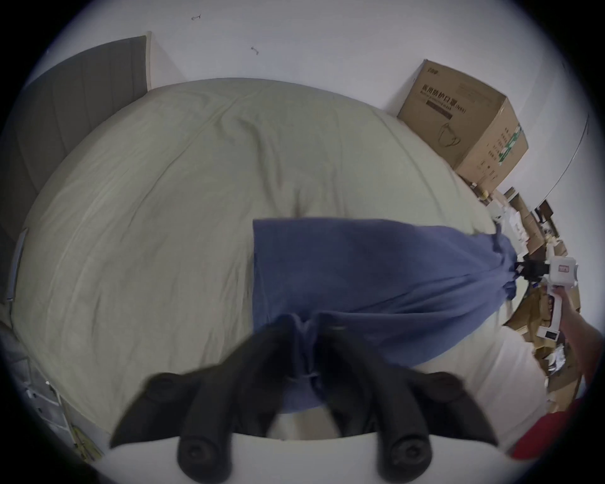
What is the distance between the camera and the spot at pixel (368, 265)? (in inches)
Close to 8.0 in.
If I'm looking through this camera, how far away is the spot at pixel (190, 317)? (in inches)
Estimated at 4.5 in.
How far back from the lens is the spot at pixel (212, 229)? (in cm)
Around 15.8 cm.
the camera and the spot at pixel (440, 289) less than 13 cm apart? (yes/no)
no
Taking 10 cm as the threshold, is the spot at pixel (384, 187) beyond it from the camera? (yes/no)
yes
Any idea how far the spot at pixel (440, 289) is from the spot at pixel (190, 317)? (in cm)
roughly 29.3 cm
